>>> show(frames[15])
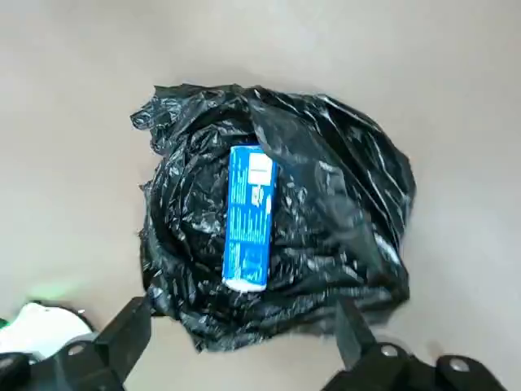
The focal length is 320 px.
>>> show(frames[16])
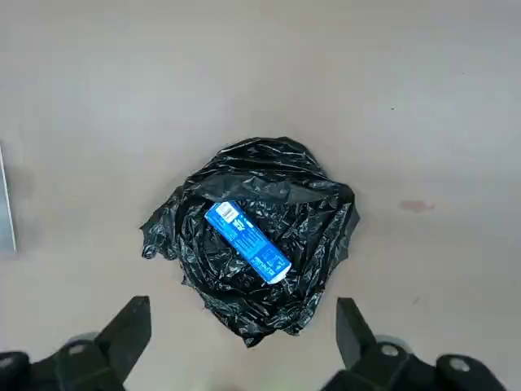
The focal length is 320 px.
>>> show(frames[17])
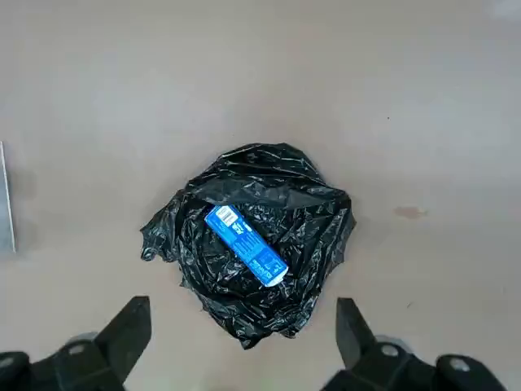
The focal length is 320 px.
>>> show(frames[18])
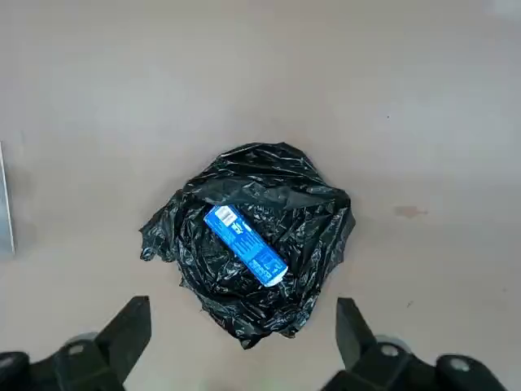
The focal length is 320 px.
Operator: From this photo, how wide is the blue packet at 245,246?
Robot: about 5.9 cm
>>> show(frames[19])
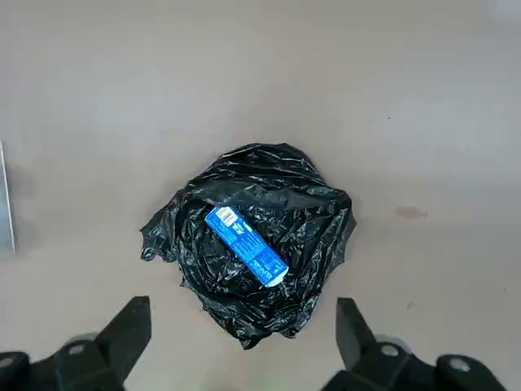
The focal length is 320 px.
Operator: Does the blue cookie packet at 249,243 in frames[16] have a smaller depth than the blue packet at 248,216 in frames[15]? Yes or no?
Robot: no
